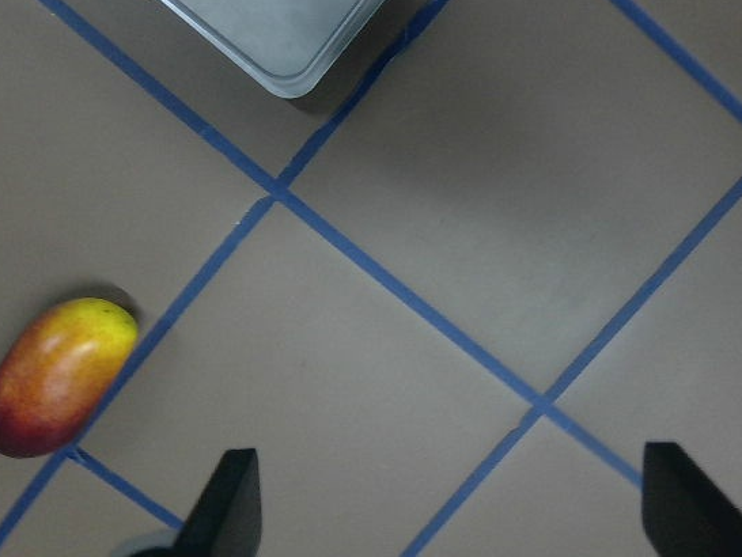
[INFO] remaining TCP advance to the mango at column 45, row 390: 21.4 centimetres.
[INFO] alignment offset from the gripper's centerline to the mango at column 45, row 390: Left by 22.8 centimetres, then down by 6.3 centimetres.
